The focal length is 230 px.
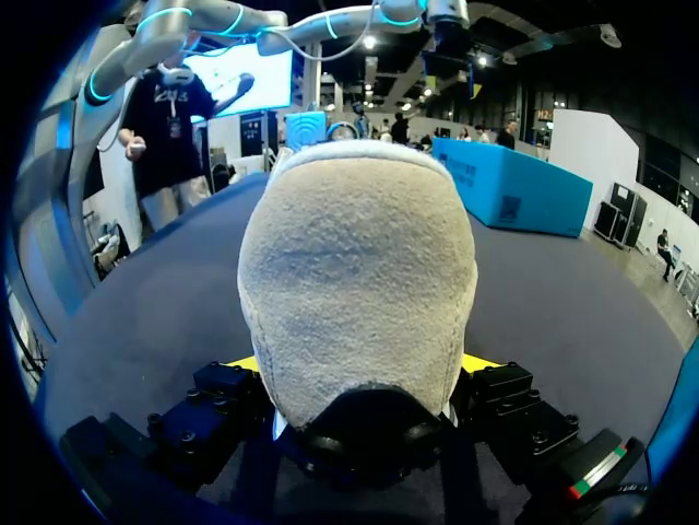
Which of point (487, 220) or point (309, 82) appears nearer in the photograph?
point (487, 220)

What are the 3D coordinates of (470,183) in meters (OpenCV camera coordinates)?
(0.208, -0.169, 0.398)

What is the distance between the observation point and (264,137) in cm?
337.6

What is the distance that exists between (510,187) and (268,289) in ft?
1.284

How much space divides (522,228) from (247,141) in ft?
17.882

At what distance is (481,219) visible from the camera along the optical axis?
37.0 cm

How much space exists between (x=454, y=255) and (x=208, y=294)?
21.9 cm

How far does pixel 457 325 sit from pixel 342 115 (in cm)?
582.1

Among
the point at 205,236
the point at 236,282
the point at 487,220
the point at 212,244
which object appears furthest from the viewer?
the point at 487,220

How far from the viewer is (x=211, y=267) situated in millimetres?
225

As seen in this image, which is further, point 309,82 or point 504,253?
point 309,82

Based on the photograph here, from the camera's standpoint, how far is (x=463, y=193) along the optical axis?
1.406 ft

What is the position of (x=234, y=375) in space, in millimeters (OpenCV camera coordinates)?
(-48, 40, 69)

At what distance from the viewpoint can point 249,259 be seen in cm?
6.3

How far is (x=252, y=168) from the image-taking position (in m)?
3.568

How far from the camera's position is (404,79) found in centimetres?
487.5

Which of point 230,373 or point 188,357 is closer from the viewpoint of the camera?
point 230,373

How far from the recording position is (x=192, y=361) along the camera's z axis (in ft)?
0.400

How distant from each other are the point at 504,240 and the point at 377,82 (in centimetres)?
691.5

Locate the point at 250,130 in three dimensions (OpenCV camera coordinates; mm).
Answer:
(-2532, -3064, 3976)

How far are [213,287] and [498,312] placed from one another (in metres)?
0.273

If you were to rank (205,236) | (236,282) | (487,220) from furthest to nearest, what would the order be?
1. (487,220)
2. (205,236)
3. (236,282)

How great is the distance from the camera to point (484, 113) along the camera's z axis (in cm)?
488.5
